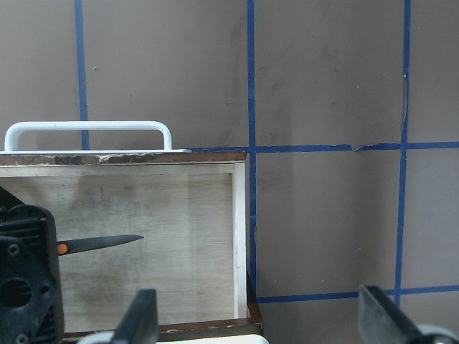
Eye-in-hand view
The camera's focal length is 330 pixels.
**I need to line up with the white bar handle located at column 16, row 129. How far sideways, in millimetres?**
Maybe 226 mm left.

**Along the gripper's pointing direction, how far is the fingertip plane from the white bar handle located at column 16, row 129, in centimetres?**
Something like 17.6 cm.

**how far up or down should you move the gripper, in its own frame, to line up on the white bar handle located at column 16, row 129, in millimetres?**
Move the gripper 83 mm up.

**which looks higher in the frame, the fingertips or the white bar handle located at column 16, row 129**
The white bar handle located at column 16, row 129 is higher in the frame.

